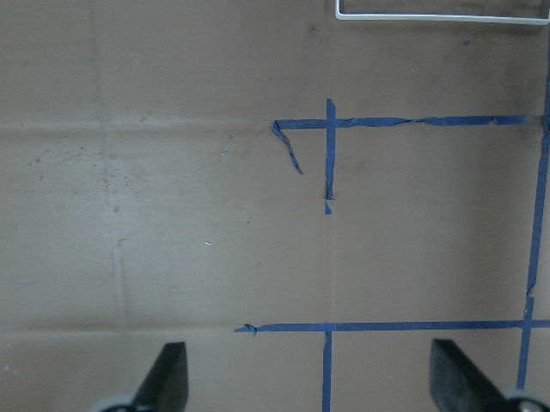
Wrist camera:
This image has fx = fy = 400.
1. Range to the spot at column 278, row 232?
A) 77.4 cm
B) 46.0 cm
B
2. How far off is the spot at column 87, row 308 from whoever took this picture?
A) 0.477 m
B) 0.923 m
A
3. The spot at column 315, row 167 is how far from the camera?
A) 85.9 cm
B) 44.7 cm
B
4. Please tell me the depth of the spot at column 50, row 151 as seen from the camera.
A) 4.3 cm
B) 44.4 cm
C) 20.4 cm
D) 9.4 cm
B
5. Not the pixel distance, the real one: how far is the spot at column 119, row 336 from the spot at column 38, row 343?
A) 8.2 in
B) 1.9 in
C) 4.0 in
C
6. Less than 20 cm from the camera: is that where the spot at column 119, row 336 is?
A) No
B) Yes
A
